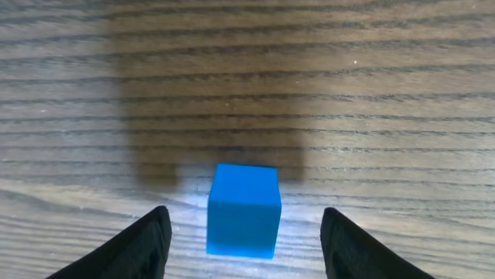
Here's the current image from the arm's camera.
Side to side, the width of the blue cube is about 2.7 cm.
The blue cube appears at a camera distance of 9.1 cm.
